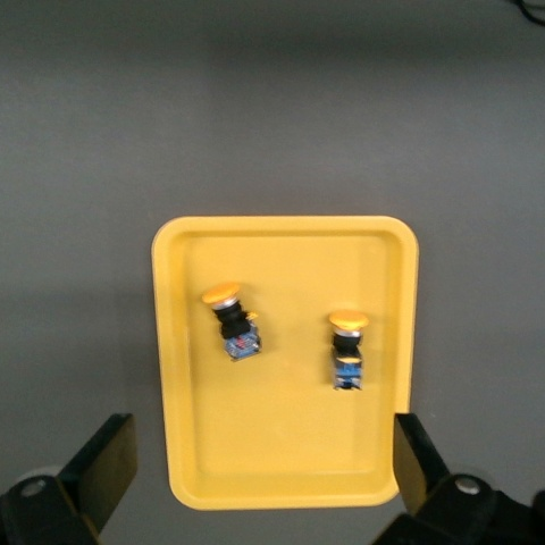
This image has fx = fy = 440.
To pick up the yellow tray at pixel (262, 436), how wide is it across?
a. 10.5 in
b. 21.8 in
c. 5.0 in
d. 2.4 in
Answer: a
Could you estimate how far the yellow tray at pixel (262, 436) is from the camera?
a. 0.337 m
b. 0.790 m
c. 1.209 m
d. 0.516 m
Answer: d
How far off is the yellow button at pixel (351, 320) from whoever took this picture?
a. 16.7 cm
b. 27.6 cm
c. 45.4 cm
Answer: c
